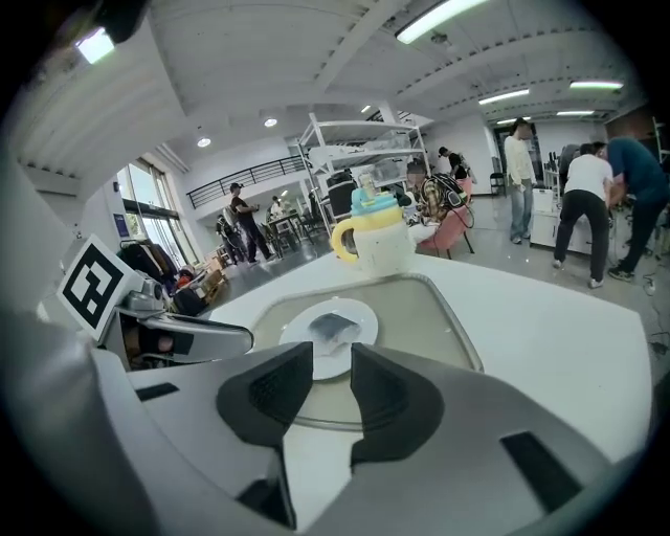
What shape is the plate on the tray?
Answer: The plate is round.
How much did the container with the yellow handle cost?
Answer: The photo doesn't show its price, so I can't tell.
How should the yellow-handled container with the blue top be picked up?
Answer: Upright, by its handle
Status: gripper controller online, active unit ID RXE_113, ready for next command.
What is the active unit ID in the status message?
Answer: RXE_113
Out of the plate located at (297, 326) and point (442, 186), which is closer in?
Answer: the plate located at (297, 326)
